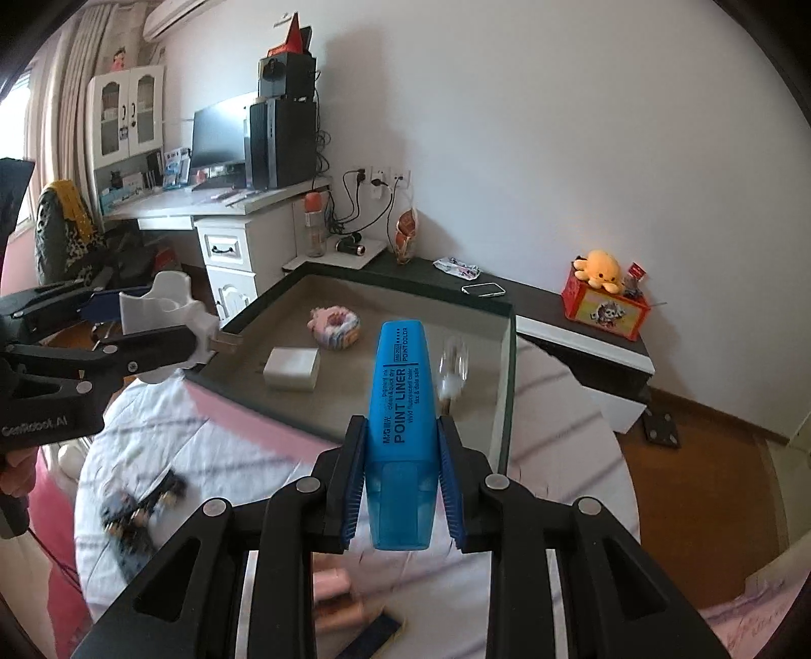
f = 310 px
Question: Which is closer to where the photo was taken from, the red box near (618, 314) or the blue highlighter near (401, 440)?
Answer: Looks like the blue highlighter.

Question: Is the blue highlighter near (401, 440) more than 40 mm wide, edge to edge? (yes/no)
Answer: no

Question: Not the pixel distance, the real one: how far is the red box near (618, 314) from the white curved holder near (170, 305)?
Answer: I get 1228 mm.

